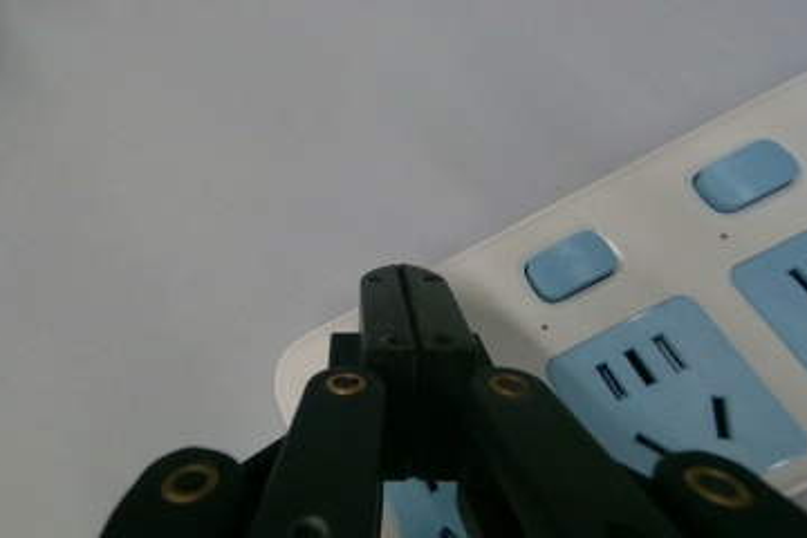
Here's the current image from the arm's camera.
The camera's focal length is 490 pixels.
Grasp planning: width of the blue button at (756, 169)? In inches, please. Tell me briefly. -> The width across the blue button at (756, 169) works out to 0.4 in.
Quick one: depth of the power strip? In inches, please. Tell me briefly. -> The z-distance from the camera to the power strip is 4.1 in.
